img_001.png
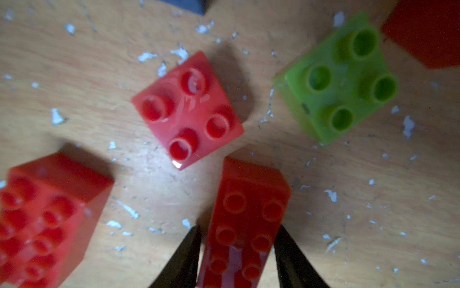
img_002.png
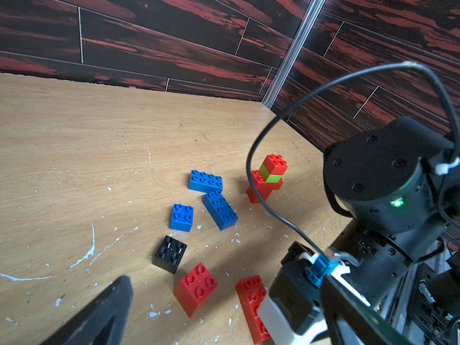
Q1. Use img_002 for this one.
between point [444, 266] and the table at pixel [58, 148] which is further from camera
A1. Point [444, 266]

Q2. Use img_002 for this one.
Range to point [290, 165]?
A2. ~58.9 centimeters

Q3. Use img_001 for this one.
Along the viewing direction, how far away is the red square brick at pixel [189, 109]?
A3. ~6.0 centimeters

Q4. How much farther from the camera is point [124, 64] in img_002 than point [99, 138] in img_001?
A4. 42.3 centimeters

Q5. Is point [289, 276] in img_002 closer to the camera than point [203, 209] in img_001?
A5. No

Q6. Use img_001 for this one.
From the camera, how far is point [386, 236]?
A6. ~10.0 centimeters

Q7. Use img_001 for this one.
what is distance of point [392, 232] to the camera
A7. ~9.9 centimeters

